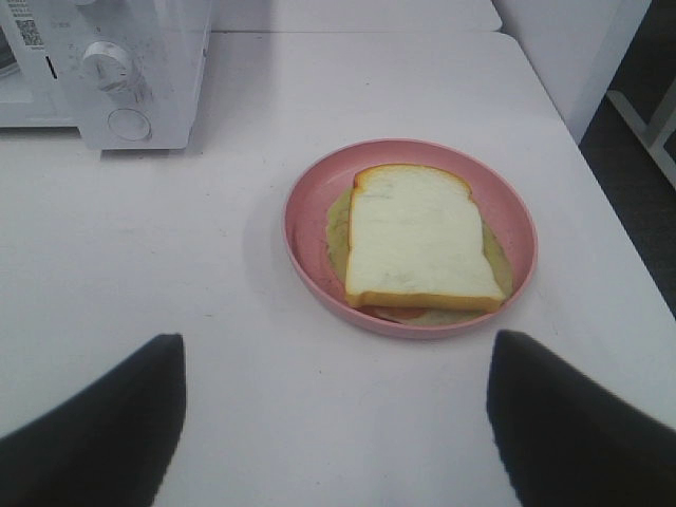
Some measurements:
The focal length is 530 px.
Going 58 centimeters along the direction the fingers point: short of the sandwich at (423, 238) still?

No

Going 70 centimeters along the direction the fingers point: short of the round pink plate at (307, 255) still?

No

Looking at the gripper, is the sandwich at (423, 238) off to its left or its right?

Right

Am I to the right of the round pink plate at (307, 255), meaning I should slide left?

Yes

